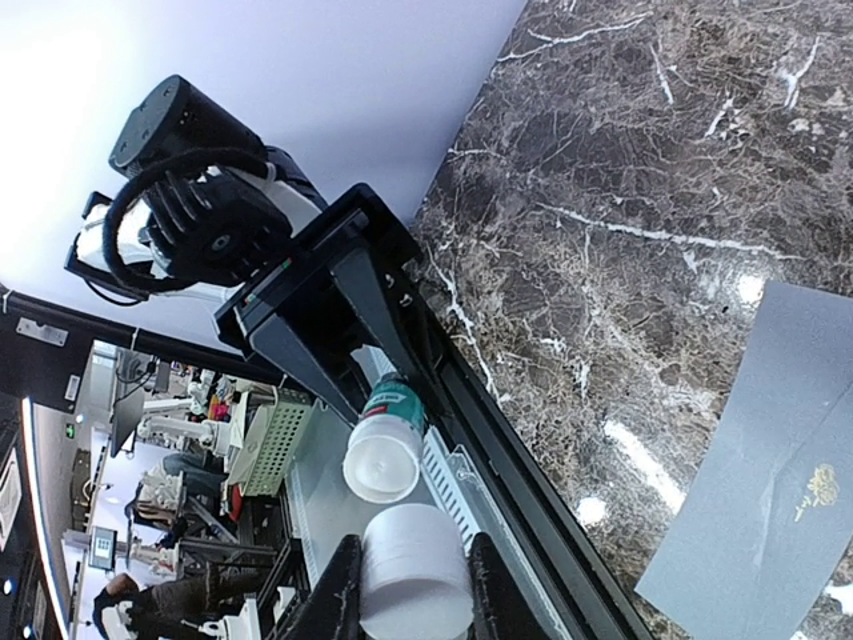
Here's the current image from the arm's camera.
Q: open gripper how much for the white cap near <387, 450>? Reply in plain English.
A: That'd be about 2 cm.
